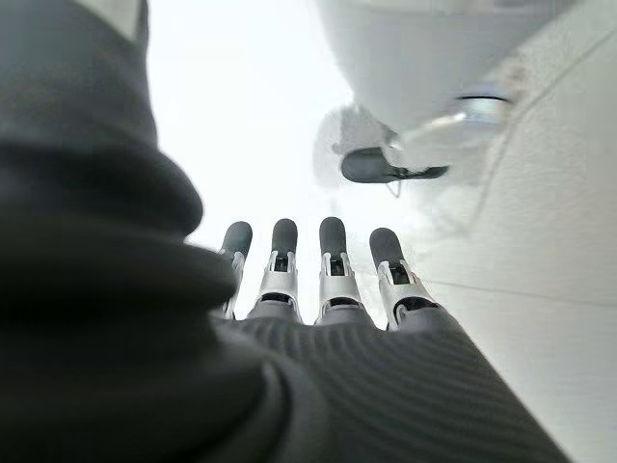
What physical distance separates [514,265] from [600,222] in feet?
0.386

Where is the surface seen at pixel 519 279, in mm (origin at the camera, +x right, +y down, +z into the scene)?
(342, 66, 410)

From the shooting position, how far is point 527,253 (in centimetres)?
40.3

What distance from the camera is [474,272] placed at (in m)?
0.420

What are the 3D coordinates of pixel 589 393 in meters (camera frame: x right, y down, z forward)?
(0.458, 0.238, 0.407)

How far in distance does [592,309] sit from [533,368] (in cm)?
11.8

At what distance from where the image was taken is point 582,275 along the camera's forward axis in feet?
1.288

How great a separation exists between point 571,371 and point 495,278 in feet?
0.600

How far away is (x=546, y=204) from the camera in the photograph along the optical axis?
0.385 meters

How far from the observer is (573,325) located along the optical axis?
405mm

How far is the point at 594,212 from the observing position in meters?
0.373

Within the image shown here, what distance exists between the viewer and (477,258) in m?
0.417

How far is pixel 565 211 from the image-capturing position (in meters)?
0.381

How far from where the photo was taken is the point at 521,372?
0.419 m

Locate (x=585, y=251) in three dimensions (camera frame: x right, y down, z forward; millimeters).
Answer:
(419, 24, 386)
